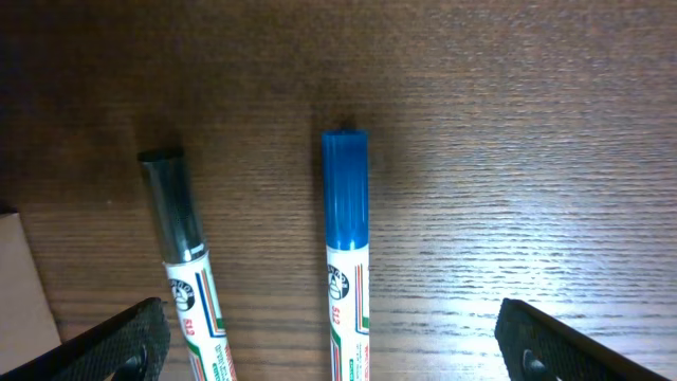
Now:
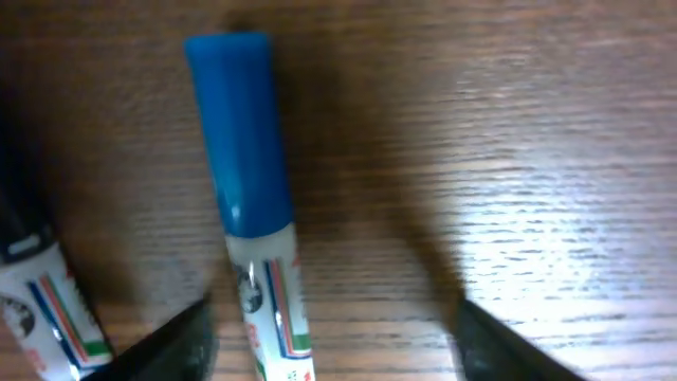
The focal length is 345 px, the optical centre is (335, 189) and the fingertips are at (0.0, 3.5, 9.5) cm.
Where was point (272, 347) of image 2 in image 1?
[349, 324]
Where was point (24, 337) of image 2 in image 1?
[186, 310]
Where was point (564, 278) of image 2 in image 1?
[542, 287]
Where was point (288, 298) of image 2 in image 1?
[363, 292]
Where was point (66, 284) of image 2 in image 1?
[211, 278]
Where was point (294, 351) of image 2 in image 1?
[362, 328]
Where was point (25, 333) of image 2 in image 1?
[188, 308]
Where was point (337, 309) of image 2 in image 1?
[387, 303]
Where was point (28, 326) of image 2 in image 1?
[190, 303]
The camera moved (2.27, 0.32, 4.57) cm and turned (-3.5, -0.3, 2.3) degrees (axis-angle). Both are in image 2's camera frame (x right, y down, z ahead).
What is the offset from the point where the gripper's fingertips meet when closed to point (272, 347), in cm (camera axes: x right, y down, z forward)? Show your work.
In image 1: (349, 324)
Lens distortion: small
Corrected for the turn = (349, 324) rotated by (3.5, 0.3, -2.3) degrees = (355, 300)
Parallax in x = 355 - 272 = 83 px
Pixels from centre = 355 - 335 = 20 px
Depth = (focal length * move right - pixels from centre * move ahead) / parallax = (345 * 2.27 - 20 * 4.57) / 83 = (783.15 - 91.4) / 83 = 691.75 / 83 = 8.3 cm
Right of the camera = (x - centre x) * depth / focal length = (272 - 335) * 8.3 / 345 = -1.5 cm
Down from the camera = (y - centre y) * depth / focal length = (347 - 189) * 8.3 / 345 = 3.8 cm
From the fingertips = (right, down, depth) - fingertips = (-1.5, 3.8, 8.3) - (0.0, 3.5, 9.5) = (-1.5, 0.3, -1.2) cm
Between the fingers? yes
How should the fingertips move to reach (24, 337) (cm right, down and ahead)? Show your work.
In image 1: (186, 310)
Lens distortion: small
Corrected for the turn = (186, 310) rotated by (3.5, 0.3, -2.3) degrees = (195, 292)
Parallax in x = 195 - 24 = 171 px
Pixels from centre = 195 - 335 = -140 px
Depth = (focal length * move right - pixels from centre * move ahead) / parallax = (345 * 2.27 - (-140) * 4.57) / 171 = (783.15 - (-639.8)) / 171 = 1422.95 / 171 = 8.3 cm
Right of the camera = (x - centre x) * depth / focal length = (24 - 335) * 8.3 / 345 = -7.5 cm
Down from the camera = (y - centre y) * depth / focal length = (337 - 189) * 8.3 / 345 = 3.6 cm
From the fingertips = (right, down, depth) - fingertips = (-7.5, 3.6, 8.3) - (0.0, 3.5, 9.5) = (-7.5, 0.1, -1.2) cm
Between the fingers? no
